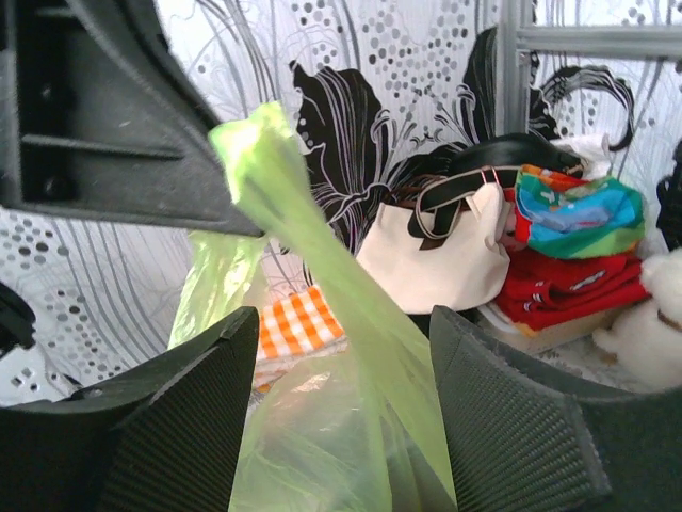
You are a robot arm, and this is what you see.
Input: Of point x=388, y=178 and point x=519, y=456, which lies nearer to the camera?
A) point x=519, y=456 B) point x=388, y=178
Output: A
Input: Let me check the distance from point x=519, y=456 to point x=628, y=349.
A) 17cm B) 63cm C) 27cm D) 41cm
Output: B
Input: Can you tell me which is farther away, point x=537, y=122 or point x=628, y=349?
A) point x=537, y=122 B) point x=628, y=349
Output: A
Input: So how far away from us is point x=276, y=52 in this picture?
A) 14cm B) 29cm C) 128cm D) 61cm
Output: D
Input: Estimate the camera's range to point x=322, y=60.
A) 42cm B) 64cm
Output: B
